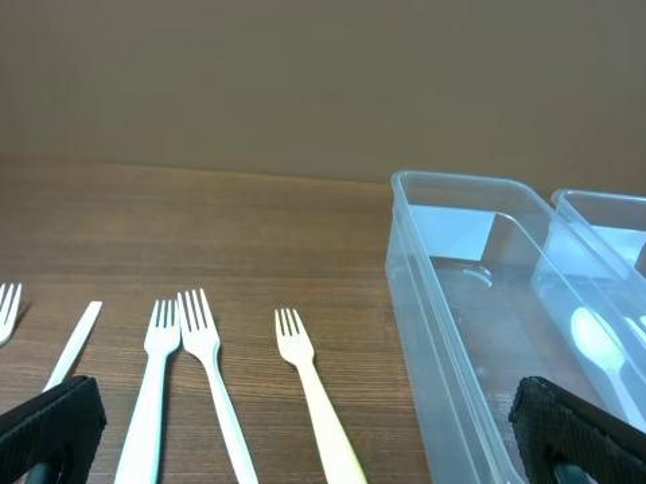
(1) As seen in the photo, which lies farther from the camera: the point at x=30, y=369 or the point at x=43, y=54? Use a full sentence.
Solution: Ranking the point at x=30, y=369 and the point at x=43, y=54 by depth, the farther comes out as the point at x=43, y=54.
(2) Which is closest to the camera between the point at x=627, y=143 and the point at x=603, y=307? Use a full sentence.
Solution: Looking at the point at x=627, y=143 and the point at x=603, y=307, what sits nearer the lens is the point at x=603, y=307.
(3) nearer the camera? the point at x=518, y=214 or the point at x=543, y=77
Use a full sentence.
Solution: Of the point at x=518, y=214 and the point at x=543, y=77, the shallower in depth is the point at x=518, y=214.
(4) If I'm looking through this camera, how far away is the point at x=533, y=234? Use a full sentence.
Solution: The photo places the point at x=533, y=234 at a depth of 40.5 centimeters.
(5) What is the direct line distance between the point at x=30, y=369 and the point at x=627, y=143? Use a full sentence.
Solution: The 3D distance between the point at x=30, y=369 and the point at x=627, y=143 comes to 74.0 centimeters.
